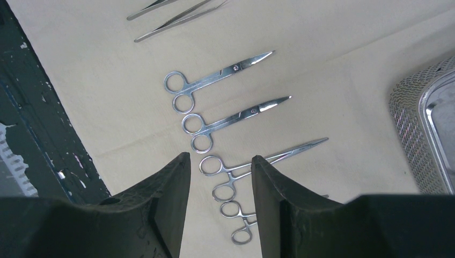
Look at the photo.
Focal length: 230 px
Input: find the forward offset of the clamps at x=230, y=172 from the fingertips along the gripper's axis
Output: Around 2.8 in.
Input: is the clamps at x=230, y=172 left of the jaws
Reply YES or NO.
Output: NO.
